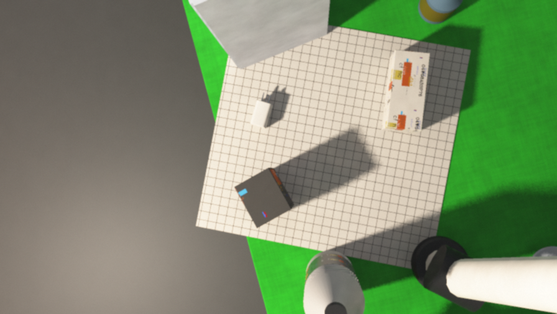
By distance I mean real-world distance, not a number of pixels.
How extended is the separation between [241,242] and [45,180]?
26.25 inches

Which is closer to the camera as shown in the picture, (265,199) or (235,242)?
(265,199)

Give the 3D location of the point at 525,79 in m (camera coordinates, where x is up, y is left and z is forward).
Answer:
(0.139, -0.445, 1.084)

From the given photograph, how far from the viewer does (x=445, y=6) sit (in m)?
1.00

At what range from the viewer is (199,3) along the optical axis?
2.236 feet

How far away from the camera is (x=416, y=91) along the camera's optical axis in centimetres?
101.4

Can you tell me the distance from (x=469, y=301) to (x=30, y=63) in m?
1.61

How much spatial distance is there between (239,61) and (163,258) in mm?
1042

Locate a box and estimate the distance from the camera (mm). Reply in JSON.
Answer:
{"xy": [406, 91], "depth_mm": 1015}

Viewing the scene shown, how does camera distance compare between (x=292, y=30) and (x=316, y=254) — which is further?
(x=316, y=254)

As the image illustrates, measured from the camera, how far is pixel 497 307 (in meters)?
1.08

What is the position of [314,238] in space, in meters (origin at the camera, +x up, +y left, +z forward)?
(-0.149, -0.065, 1.098)

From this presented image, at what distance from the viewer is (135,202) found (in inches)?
75.89

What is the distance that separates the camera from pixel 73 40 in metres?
1.95

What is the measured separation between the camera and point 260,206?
0.97 meters

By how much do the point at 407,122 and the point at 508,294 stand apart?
0.40 m

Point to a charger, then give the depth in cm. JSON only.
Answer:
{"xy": [262, 112], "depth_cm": 107.5}

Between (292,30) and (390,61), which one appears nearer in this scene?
(292,30)

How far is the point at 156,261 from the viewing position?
6.297 feet
